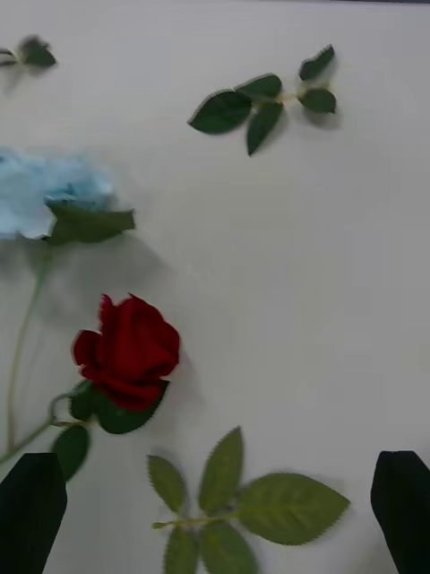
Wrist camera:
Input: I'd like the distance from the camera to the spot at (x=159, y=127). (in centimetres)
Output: The camera is 41.2 centimetres from the spot at (x=159, y=127).
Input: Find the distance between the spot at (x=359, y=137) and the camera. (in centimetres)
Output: About 30.1 centimetres.
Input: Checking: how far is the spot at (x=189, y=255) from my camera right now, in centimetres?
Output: Estimated at 33.8 centimetres.
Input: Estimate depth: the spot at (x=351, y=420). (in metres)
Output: Estimated at 0.239 metres.
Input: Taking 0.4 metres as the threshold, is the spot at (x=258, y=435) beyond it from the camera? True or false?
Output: False.
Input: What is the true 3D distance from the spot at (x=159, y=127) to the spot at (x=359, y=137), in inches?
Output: ~8.9 inches
